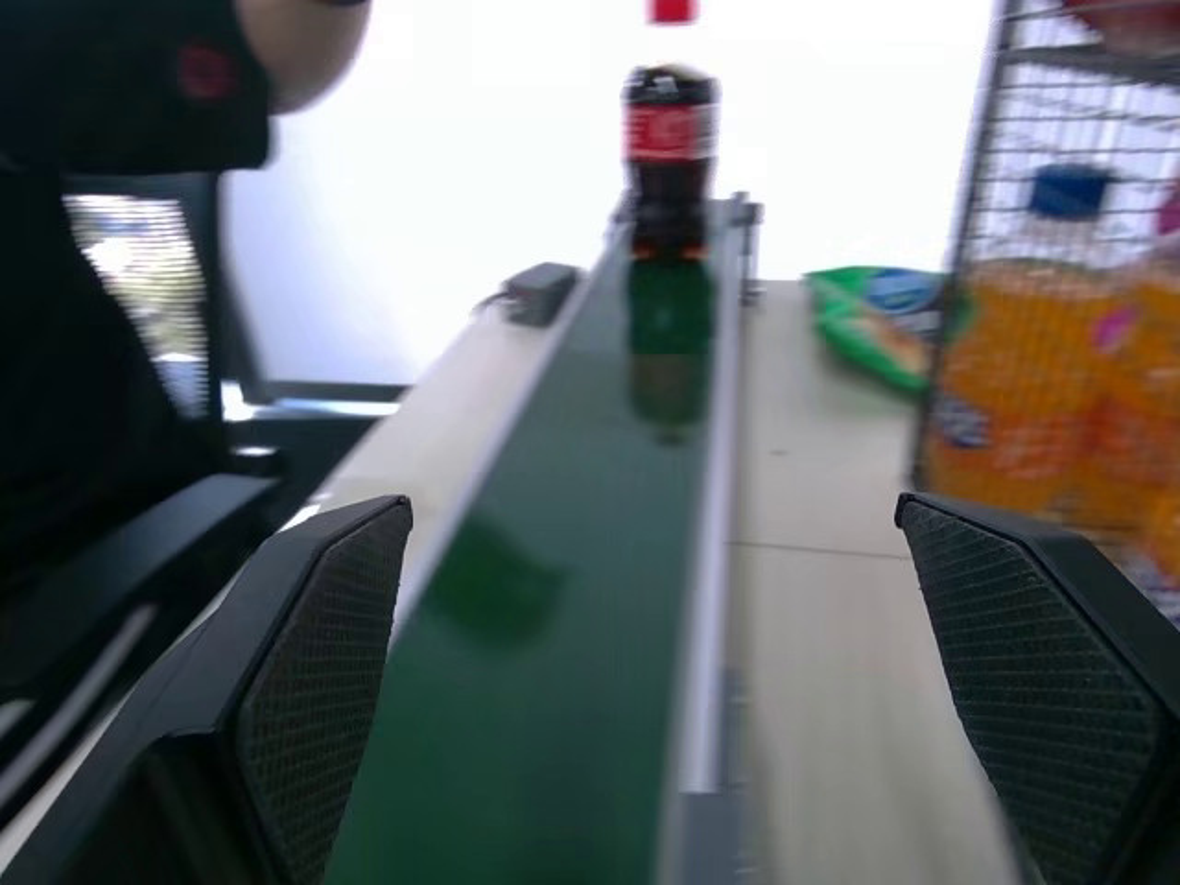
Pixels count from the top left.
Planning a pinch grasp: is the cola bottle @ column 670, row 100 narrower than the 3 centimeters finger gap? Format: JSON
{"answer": false}
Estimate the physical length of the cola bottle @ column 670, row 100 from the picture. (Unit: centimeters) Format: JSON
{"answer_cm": 12.2}
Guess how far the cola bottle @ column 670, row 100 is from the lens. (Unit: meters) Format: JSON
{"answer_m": 0.471}
